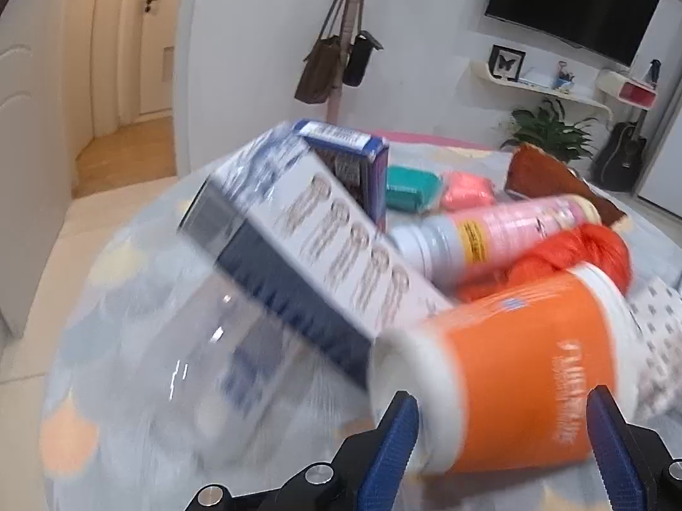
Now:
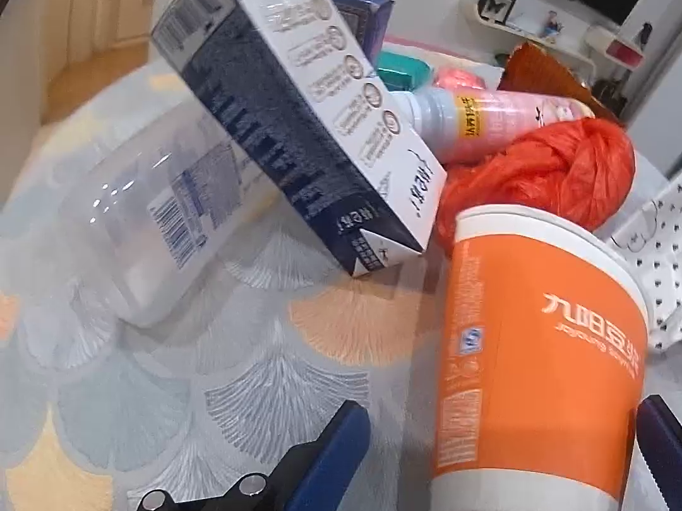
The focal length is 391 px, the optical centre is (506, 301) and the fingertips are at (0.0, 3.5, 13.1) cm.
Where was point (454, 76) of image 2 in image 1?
[461, 184]
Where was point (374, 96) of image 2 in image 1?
[382, 259]
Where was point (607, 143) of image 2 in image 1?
[601, 252]
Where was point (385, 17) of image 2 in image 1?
[383, 163]
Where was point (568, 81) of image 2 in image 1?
[568, 177]
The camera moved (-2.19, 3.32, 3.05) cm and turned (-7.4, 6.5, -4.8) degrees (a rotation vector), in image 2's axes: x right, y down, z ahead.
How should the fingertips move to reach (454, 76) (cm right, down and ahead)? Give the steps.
In image 1: (461, 184)
Lens distortion: too large to triangulate
Estimated depth ~ 27.0 cm
Right of the camera ~ -4.1 cm
Down from the camera ~ -17.8 cm
Offset = (right, down, depth) - fingertips = (-4.1, -17.8, 27.0) - (0.0, 3.5, 13.1) = (-4.1, -21.3, 13.9) cm
Between the fingers? no
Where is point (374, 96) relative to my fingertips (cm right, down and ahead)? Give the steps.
In image 1: (382, 259)
Lens distortion: too large to triangulate
Estimated depth ~ 13.1 cm
Right of the camera ~ -5.2 cm
Down from the camera ~ -8.0 cm
Offset = (right, down, depth) - fingertips = (-5.2, -8.0, 13.1) - (0.0, 3.5, 13.1) = (-5.2, -11.5, 0.0) cm
Between the fingers? no
